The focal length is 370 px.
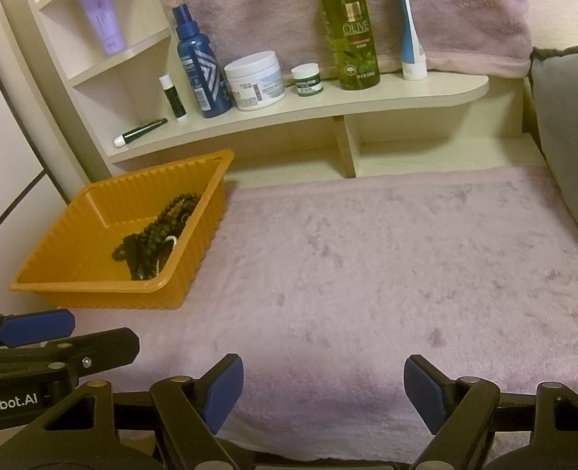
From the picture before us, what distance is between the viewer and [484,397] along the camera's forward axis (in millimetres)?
73

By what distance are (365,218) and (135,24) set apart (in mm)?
452

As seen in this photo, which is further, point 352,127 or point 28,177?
point 28,177

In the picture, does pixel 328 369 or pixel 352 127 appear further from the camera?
pixel 352 127

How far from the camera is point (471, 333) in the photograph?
265 millimetres

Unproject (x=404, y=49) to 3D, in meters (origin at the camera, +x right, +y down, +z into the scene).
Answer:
(0.134, -0.228, 0.406)

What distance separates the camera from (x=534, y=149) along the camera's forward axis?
1.455ft

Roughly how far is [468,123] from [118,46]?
0.514m

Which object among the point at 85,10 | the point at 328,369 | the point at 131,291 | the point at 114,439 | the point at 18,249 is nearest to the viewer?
the point at 114,439

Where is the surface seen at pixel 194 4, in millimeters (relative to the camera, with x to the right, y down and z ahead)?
(-135, -319, 444)

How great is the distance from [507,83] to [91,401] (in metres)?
0.553

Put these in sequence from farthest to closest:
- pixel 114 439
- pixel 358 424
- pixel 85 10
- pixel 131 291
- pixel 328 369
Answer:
pixel 85 10, pixel 131 291, pixel 328 369, pixel 358 424, pixel 114 439

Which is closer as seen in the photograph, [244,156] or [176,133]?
[176,133]

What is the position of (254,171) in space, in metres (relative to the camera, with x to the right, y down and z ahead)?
(-0.054, -0.099, 0.585)

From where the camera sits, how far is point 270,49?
18.65 inches

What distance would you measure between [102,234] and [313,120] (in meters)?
0.365

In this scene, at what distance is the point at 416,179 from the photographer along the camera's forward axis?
0.446m

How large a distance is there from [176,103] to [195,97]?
4.9 cm

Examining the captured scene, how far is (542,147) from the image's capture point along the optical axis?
390 millimetres

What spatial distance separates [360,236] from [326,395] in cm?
17.5

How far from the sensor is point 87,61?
0.477 meters

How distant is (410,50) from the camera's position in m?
0.401

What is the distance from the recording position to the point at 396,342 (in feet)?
0.931
